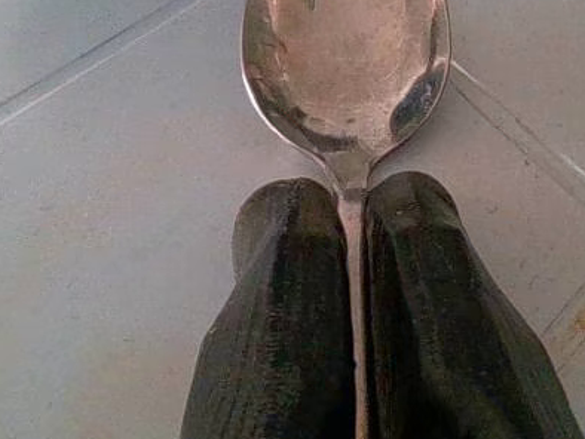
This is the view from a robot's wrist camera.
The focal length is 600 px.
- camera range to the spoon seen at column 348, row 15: 118 mm
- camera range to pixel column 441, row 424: 60 mm
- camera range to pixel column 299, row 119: 119 mm
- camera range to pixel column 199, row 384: 64 mm
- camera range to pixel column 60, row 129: 122 mm
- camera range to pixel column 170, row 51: 129 mm
